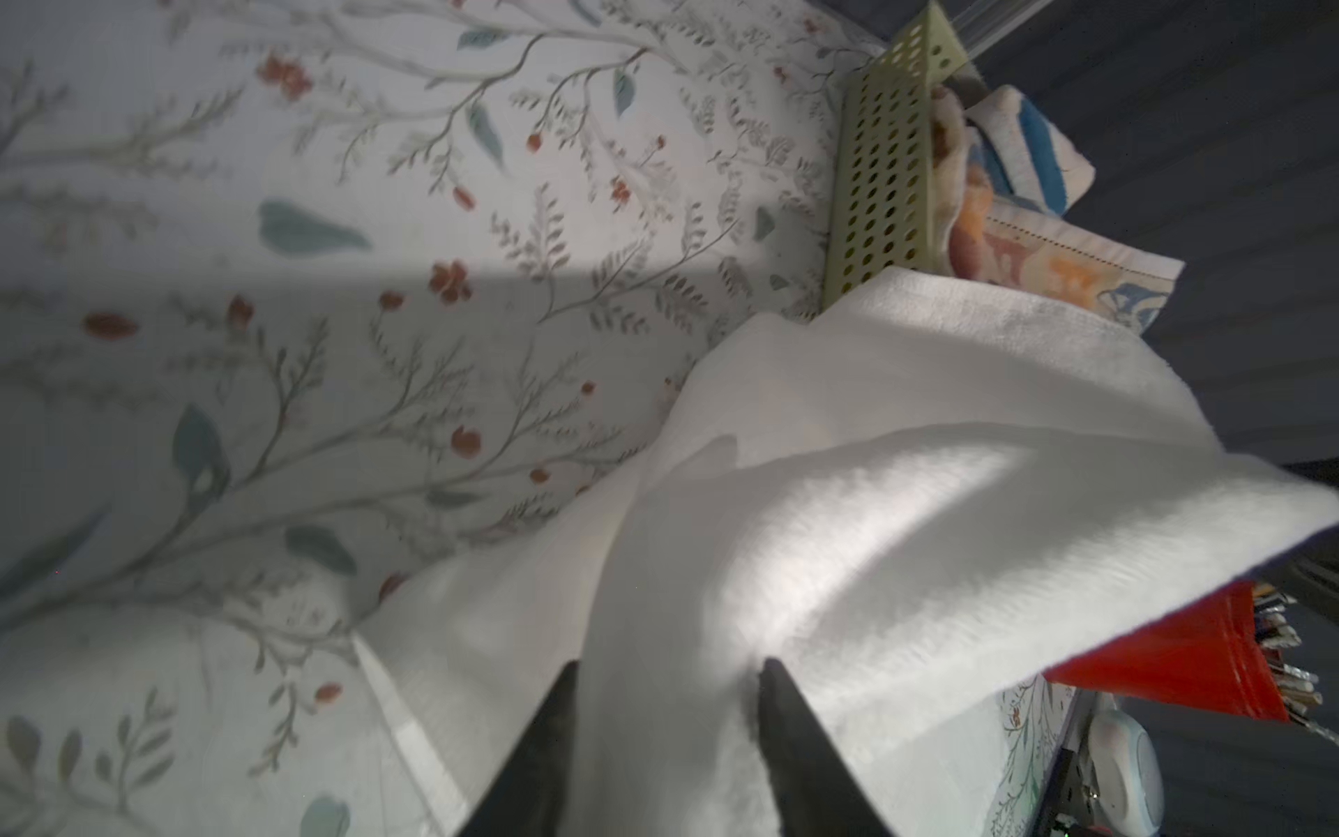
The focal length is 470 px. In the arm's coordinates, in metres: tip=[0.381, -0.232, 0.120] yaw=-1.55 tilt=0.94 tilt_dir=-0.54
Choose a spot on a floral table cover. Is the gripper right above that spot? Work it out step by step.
Floral table cover: at (388, 239)
Spot straight below the gripper: (665, 690)
Offset right in the picture ≈ -0.056 m
Offset up in the picture ≈ 0.133 m
Picture right, in the arm's axes = (cos(yaw), sin(yaw)) = (cos(-1.55), sin(-1.55)) = (0.021, -1.000)
Picture up, in the arm's axes = (-sin(yaw), cos(yaw)) = (1.000, 0.021)
Move = offset right × picture right + offset up × picture up = -0.056 × (0.021, -1.000) + 0.133 × (1.000, 0.021) = (0.132, 0.059) m
New position = tip + move = (0.381, -0.232) + (0.132, 0.059) = (0.513, -0.173) m
Length of the move = √(0.132² + 0.059²) = 0.145 m
Lined up (within 0.02 m)? 0.145 ≥ 0.02, so no
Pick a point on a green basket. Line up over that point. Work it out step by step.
Green basket: at (881, 199)
Spot straight below the gripper: (665, 690)
Offset right in the picture ≈ 0.227 m
Offset up in the picture ≈ 0.258 m
Picture right, in the arm's axes = (cos(yaw), sin(yaw)) = (cos(-1.55), sin(-1.55)) = (0.021, -1.000)
Picture up, in the arm's axes = (-sin(yaw), cos(yaw)) = (1.000, 0.021)
Move = offset right × picture right + offset up × picture up = 0.227 × (0.021, -1.000) + 0.258 × (1.000, 0.021) = (0.263, -0.222) m
New position = tip + move = (0.381, -0.232) + (0.263, -0.222) = (0.644, -0.454) m
Length of the move = √(0.263² + (-0.222)²) = 0.344 m
Lined up to begin with (within 0.02 m)? 0.344 ≥ 0.02, so no
